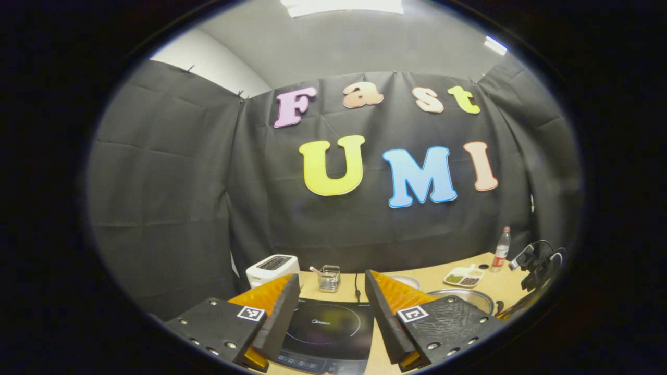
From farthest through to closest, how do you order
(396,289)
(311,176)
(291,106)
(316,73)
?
(316,73) → (291,106) → (311,176) → (396,289)

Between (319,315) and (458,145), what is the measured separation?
1122 millimetres

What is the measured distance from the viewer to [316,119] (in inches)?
37.38

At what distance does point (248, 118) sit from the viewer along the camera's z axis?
3.579ft

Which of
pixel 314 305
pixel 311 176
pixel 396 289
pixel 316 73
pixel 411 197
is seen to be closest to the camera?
pixel 396 289

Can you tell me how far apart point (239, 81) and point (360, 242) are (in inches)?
91.79

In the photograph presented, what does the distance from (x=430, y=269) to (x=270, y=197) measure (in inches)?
39.16

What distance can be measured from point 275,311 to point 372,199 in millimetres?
773

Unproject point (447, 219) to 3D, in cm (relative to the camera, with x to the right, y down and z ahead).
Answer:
(60.6, 16.9, 72.2)

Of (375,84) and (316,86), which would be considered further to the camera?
(316,86)

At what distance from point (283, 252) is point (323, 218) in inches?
13.26

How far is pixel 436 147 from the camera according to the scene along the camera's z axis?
0.77 meters

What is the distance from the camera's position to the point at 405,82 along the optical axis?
868 millimetres

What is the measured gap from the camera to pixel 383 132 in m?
0.84

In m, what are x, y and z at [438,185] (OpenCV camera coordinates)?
(0.548, -0.034, 0.747)

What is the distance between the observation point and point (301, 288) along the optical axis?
2.065 ft

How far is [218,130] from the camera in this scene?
0.94m

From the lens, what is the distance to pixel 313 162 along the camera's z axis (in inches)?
34.74

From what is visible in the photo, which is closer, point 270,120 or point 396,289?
point 396,289

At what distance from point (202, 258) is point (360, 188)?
1005 mm

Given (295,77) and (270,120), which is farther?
(295,77)

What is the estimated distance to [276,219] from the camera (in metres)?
0.89

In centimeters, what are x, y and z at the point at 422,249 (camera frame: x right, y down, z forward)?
(47.1, 34.9, 73.8)
